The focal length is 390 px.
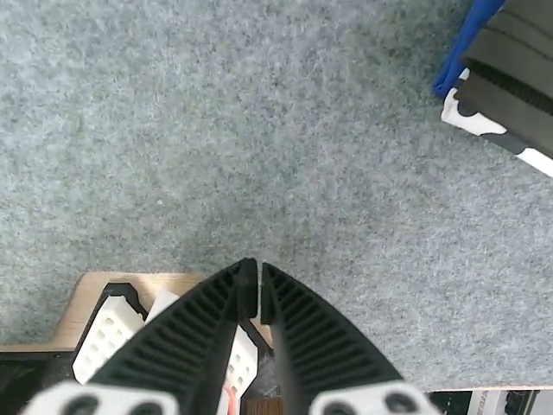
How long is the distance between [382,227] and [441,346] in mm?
95

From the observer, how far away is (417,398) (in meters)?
0.07

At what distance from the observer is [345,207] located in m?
0.21

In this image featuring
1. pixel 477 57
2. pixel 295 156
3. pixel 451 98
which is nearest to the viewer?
pixel 477 57

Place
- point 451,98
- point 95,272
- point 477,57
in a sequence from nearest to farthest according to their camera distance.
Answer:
point 477,57
point 451,98
point 95,272

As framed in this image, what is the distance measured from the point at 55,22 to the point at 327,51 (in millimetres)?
127

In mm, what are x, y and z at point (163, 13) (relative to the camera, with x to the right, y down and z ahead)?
(-55, -89, 179)

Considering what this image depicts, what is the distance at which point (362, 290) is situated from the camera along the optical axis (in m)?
0.23

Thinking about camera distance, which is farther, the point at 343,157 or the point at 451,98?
the point at 343,157

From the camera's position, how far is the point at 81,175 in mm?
207

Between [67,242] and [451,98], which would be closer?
[451,98]

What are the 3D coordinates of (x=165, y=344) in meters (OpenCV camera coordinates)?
(-0.028, 0.032, 0.092)

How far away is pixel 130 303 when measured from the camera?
234mm

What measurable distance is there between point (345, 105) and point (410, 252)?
0.308ft

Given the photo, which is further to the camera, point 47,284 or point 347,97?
point 47,284

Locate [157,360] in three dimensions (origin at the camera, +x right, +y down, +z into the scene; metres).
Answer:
(-0.028, 0.034, 0.087)

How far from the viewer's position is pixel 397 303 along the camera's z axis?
0.24m

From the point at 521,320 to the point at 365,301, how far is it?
100 mm

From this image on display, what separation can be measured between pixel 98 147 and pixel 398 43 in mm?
157

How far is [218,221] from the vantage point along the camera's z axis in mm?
216

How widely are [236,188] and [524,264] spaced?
0.567 ft

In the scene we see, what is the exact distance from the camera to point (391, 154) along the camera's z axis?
20.4cm

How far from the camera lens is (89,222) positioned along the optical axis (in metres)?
0.22
